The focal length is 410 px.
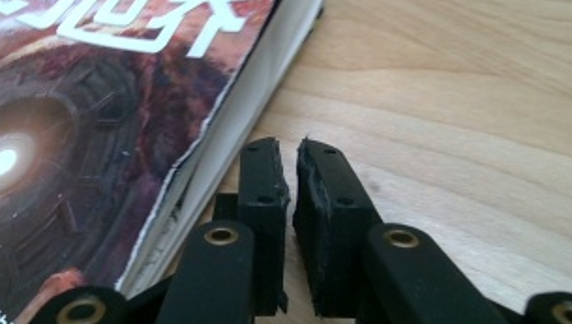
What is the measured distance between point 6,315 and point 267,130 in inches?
3.39

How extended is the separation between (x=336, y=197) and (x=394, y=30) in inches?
3.59

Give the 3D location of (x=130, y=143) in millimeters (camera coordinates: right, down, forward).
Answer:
(-44, -5, 111)

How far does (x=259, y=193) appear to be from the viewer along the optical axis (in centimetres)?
7.6

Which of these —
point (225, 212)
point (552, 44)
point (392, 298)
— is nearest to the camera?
point (392, 298)

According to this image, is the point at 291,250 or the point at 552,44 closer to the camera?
the point at 291,250

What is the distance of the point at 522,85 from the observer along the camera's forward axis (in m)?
0.13

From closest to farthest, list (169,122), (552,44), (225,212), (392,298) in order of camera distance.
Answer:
(392,298)
(225,212)
(169,122)
(552,44)

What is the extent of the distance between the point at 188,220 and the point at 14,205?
0.05 m

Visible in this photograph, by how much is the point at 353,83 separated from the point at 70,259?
98mm

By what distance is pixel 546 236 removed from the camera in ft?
0.36

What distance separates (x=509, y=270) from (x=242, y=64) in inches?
3.40

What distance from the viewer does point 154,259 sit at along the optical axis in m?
0.10

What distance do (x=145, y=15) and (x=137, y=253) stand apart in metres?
0.08

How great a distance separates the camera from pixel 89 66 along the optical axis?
0.13 m

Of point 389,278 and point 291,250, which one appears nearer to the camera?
point 389,278

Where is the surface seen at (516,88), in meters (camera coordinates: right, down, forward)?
(0.070, -0.022, 0.130)

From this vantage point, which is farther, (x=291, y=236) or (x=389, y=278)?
(x=291, y=236)

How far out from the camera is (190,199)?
11.0 cm

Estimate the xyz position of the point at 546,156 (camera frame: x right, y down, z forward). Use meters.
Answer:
(0.073, -0.002, 0.119)

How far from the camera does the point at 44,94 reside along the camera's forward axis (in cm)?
12.7

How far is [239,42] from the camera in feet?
0.38

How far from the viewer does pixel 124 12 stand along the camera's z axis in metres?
0.14
